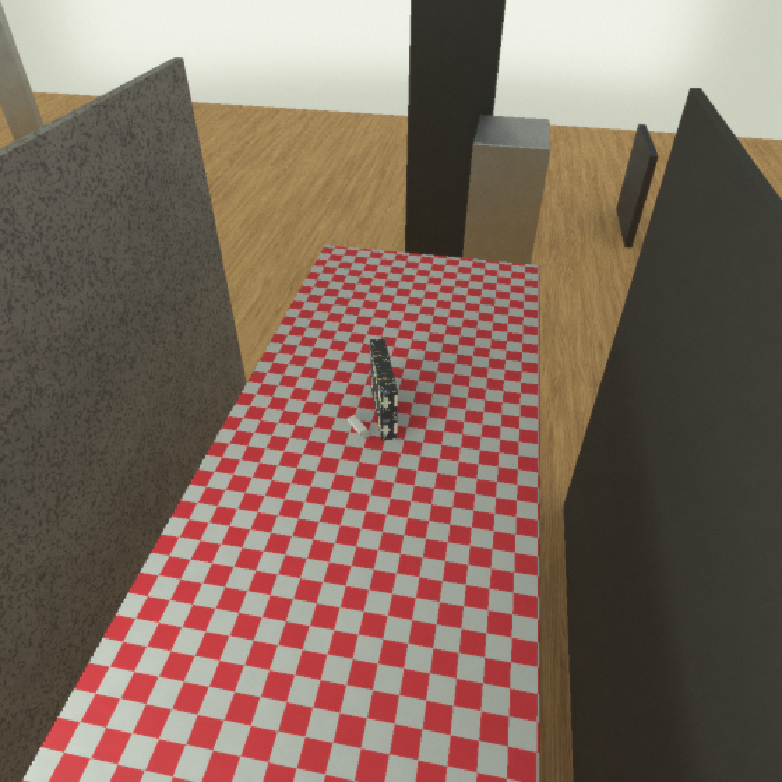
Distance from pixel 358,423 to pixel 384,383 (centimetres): 11
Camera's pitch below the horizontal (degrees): 41
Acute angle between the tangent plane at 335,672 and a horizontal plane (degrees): 0
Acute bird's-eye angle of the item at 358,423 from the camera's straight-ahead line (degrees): 34
